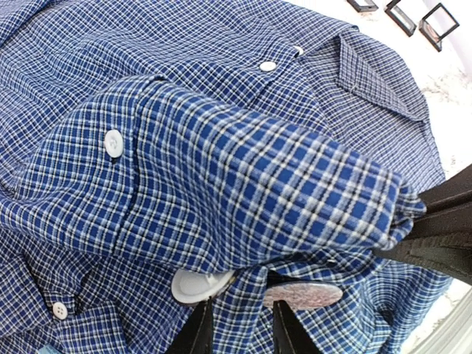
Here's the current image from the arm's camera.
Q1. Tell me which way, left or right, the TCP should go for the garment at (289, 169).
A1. right

